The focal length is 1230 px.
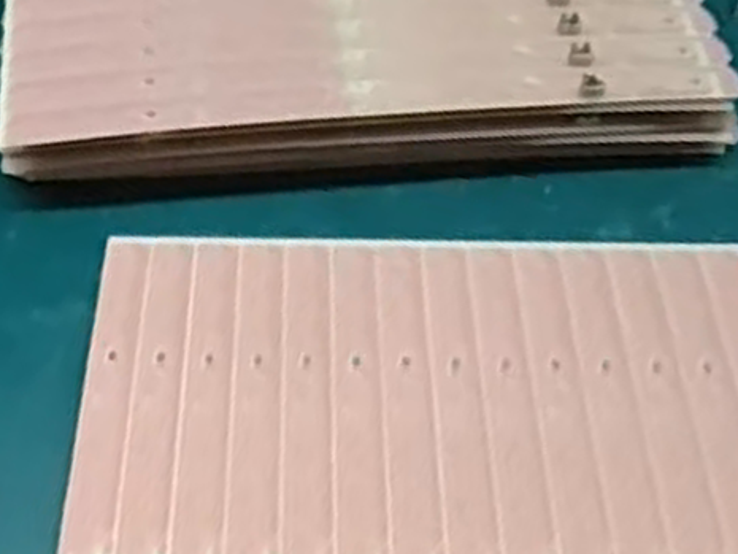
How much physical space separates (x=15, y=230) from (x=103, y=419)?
9.9 centimetres

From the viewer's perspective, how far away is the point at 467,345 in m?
0.441

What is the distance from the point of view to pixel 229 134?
462 mm

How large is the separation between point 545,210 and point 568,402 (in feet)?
0.295

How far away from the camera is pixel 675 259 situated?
473 millimetres

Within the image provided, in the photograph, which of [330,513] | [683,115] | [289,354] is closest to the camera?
[330,513]

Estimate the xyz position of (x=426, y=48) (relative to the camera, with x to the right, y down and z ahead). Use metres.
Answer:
(0.022, -0.090, 0.484)

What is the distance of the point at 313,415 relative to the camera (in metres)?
0.419

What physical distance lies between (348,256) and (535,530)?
4.98 inches

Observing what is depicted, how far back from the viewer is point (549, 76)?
478mm

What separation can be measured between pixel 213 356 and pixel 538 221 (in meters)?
0.141

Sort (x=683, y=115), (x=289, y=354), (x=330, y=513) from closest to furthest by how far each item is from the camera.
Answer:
(x=330, y=513)
(x=289, y=354)
(x=683, y=115)

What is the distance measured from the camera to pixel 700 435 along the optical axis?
422 millimetres

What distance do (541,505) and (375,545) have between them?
0.055 m

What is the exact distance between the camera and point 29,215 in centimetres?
47.2

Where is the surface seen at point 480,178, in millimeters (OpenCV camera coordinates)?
(43, -39, 493)

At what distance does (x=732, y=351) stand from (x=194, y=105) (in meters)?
0.213

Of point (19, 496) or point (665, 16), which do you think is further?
point (665, 16)

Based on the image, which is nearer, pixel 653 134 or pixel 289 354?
pixel 289 354

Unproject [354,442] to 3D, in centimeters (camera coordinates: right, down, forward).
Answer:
(-0.5, 5.5, 41.3)

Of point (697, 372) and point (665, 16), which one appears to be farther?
point (665, 16)

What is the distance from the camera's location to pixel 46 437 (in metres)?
0.422

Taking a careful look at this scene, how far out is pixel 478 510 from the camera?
398 mm
